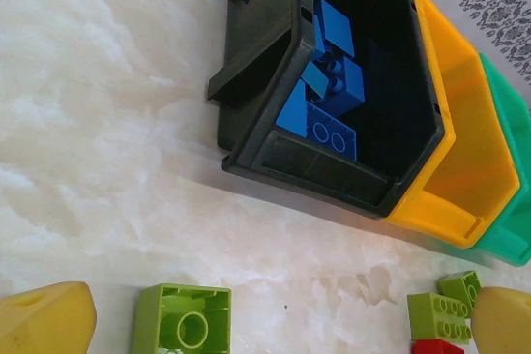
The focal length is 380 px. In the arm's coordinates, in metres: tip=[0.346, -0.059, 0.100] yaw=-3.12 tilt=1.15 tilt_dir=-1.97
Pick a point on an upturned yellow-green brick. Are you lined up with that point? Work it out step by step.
Upturned yellow-green brick: pixel (182, 330)
Spot straight below the gripper: (154, 328)
Gap right in the picture ≈ 0.014 m
Gap up in the picture ≈ 0.002 m
Picture right, in the arm's axes = (cos(yaw), sin(yaw)) = (cos(-3.12), sin(-3.12)) = (-1.000, -0.022)
Picture up, in the arm's axes = (-sin(yaw), cos(yaw)) = (0.022, -1.000)
Move = gap right × picture right + gap up × picture up = 0.014 × (-1.000, -0.022) + 0.002 × (0.022, -1.000) = (-0.014, -0.002) m
Target = tip + move = (0.346, -0.059) + (-0.014, -0.002) = (0.332, -0.061) m
Distance to move = √((-0.014)² + (-0.002)²) = 0.014 m
Lined up (within 0.02 m)? 0.014 < 0.02, so yes
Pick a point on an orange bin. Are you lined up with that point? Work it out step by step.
Orange bin: pixel (460, 162)
Spot straight below the gripper: (154, 328)
Gap right in the picture ≈ 0.240 m
Gap up in the picture ≈ 0.153 m
Picture right, in the arm's axes = (cos(yaw), sin(yaw)) = (cos(-3.12), sin(-3.12)) = (-1.000, -0.022)
Picture up, in the arm's axes = (-sin(yaw), cos(yaw)) = (0.022, -1.000)
Move = gap right × picture right + gap up × picture up = 0.240 × (-1.000, -0.022) + 0.153 × (0.022, -1.000) = (-0.237, -0.158) m
Target = tip + move = (0.346, -0.059) + (-0.237, -0.158) = (0.109, -0.217) m
Distance to move = √((-0.237)² + (-0.158)²) = 0.285 m
Lined up (within 0.02 m)? 0.285 ≥ 0.02, so no
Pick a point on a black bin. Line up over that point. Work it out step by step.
Black bin: pixel (315, 167)
Spot straight below the gripper: (154, 328)
Gap right in the picture ≈ 0.063 m
Gap up in the picture ≈ 0.083 m
Picture right, in the arm's axes = (cos(yaw), sin(yaw)) = (cos(-3.12), sin(-3.12)) = (-1.000, -0.022)
Picture up, in the arm's axes = (-sin(yaw), cos(yaw)) = (0.022, -1.000)
Move = gap right × picture right + gap up × picture up = 0.063 × (-1.000, -0.022) + 0.083 × (0.022, -1.000) = (-0.061, -0.084) m
Target = tip + move = (0.346, -0.059) + (-0.061, -0.084) = (0.285, -0.143) m
Distance to move = √((-0.061)² + (-0.084)²) = 0.104 m
Lined up already (within 0.02 m)? 0.104 ≥ 0.02, so no
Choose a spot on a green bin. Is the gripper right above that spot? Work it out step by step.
Green bin: pixel (528, 206)
Spot straight below the gripper: (154, 328)
Gap right in the picture ≈ 0.361 m
Gap up in the picture ≈ 0.144 m
Picture right, in the arm's axes = (cos(yaw), sin(yaw)) = (cos(-3.12), sin(-3.12)) = (-1.000, -0.022)
Picture up, in the arm's axes = (-sin(yaw), cos(yaw)) = (0.022, -1.000)
Move = gap right × picture right + gap up × picture up = 0.361 × (-1.000, -0.022) + 0.144 × (0.022, -1.000) = (-0.358, -0.152) m
Target = tip + move = (0.346, -0.059) + (-0.358, -0.152) = (-0.012, -0.211) m
Distance to move = √((-0.358)² + (-0.152)²) = 0.389 m
Lined up (within 0.02 m)? 0.389 ≥ 0.02, so no
